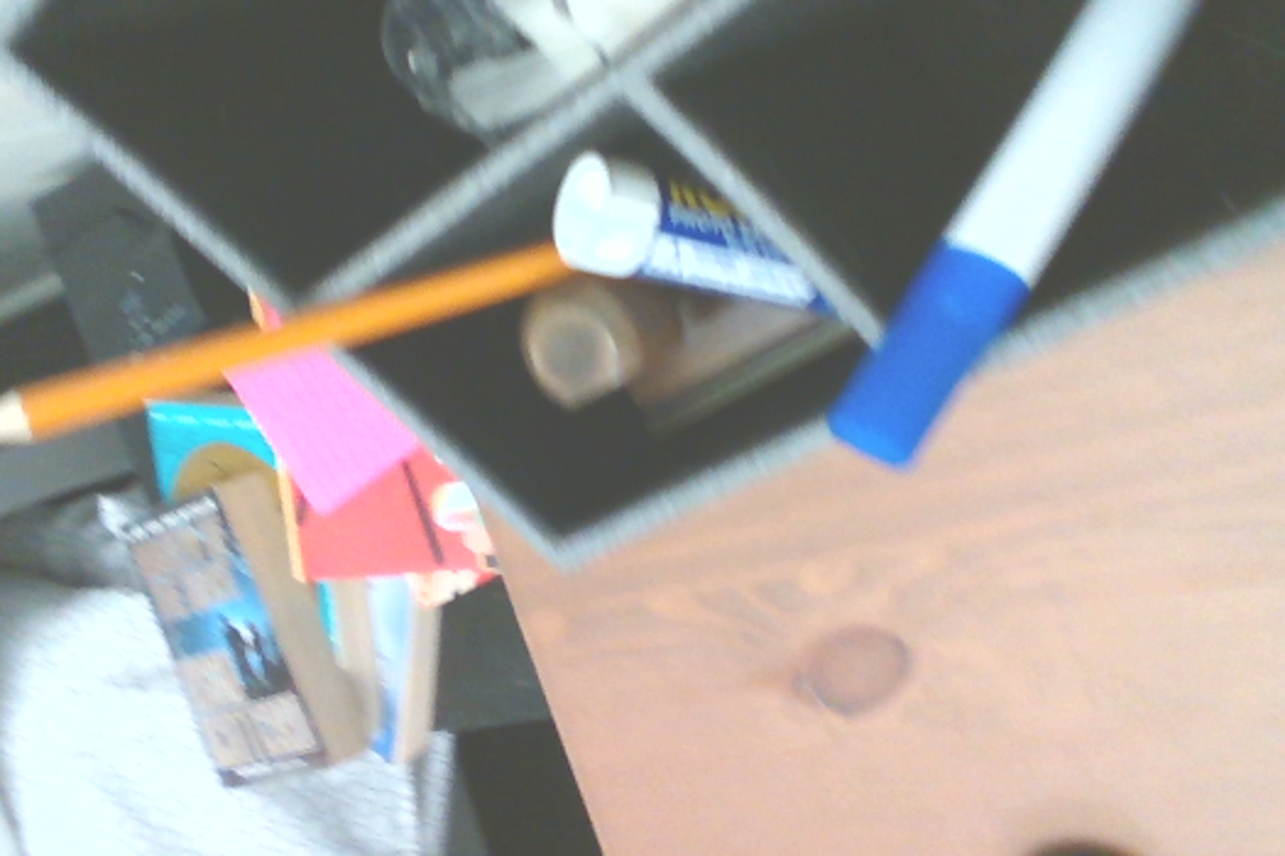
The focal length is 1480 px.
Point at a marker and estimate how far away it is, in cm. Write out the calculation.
Location: (1083, 140)
Edges: (1026, 105), (1110, 156)
Size in the image = sqrt((1110 - 1026)^2 + (156 - 105)^2) = 98 px
True size: about 1.3 cm
Distance = focal length * true size / size in the image = 1480 * 1.3 / 98 = 19.6 cm
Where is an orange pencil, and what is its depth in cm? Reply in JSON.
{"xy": [275, 338], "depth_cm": 23.9}
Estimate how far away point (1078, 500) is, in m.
0.293
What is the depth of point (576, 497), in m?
0.277
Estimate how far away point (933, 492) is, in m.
0.310
